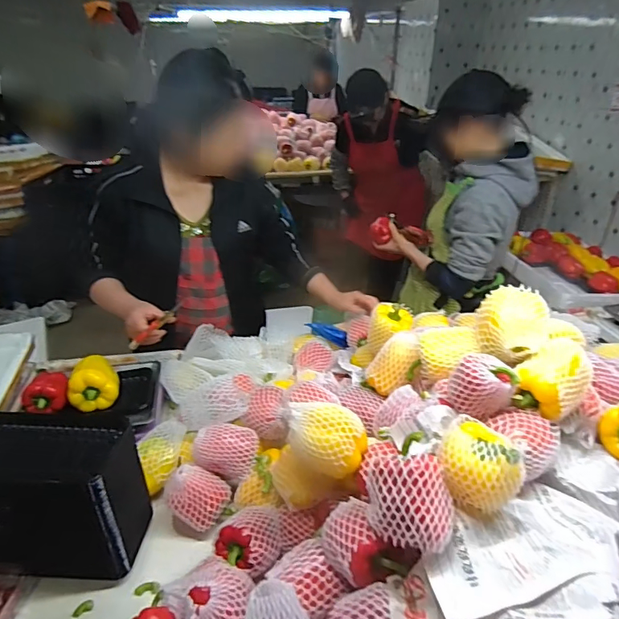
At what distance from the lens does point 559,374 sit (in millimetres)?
652

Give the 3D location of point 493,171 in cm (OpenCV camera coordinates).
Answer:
(52.3, -39.1, 127.3)

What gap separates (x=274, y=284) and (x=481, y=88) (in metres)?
0.807

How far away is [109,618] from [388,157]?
2.261m

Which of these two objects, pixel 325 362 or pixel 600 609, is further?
pixel 325 362

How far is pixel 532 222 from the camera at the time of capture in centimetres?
241.0

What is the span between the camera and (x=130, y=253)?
1124 millimetres

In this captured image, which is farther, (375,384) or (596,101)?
(596,101)

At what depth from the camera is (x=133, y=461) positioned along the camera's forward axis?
2.447 ft

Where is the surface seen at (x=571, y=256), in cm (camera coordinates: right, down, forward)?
(106.7, -21.7, 182.7)

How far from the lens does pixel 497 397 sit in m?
0.641

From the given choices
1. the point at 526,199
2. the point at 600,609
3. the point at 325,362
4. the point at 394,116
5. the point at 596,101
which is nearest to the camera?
the point at 600,609

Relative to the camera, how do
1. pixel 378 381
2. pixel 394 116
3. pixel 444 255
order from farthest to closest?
1. pixel 394 116
2. pixel 444 255
3. pixel 378 381

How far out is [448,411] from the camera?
652 millimetres

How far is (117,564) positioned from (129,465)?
0.151 m

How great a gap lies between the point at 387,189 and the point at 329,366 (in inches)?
67.68

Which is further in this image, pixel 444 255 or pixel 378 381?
pixel 444 255

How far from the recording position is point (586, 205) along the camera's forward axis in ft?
6.789

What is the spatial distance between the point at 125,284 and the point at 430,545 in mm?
949

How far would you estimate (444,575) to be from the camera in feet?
1.789

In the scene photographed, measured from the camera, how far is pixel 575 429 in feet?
2.276

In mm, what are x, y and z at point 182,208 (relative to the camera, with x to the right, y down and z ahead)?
(-312, -247, 1101)

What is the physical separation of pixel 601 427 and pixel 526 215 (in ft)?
6.545
